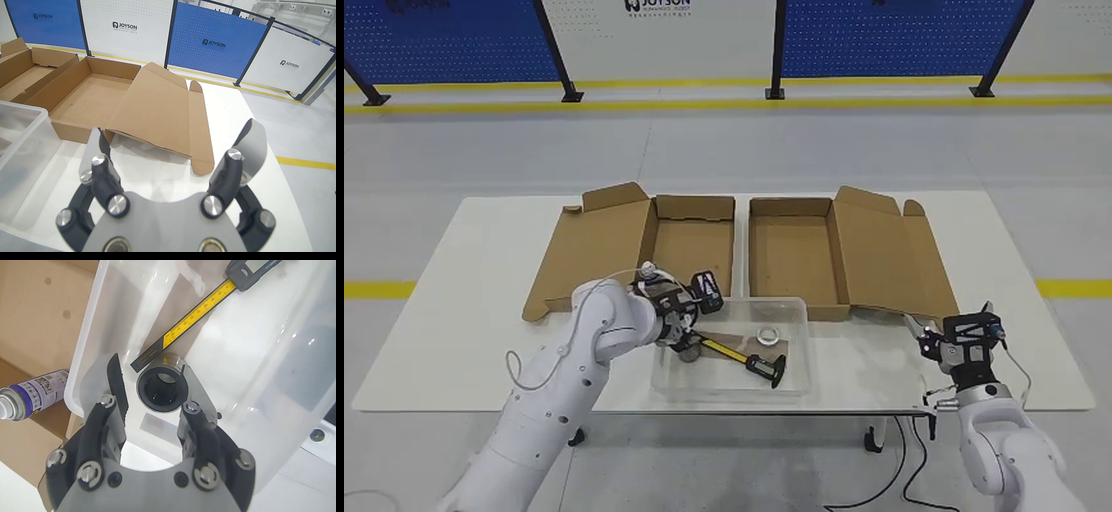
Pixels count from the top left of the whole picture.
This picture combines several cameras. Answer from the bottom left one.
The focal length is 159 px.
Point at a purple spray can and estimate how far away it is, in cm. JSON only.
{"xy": [29, 395], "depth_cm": 17.8}
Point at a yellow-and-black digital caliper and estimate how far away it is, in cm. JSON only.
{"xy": [237, 279], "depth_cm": 16.3}
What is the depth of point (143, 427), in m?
0.158
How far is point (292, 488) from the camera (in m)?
0.215
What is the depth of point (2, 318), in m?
0.267
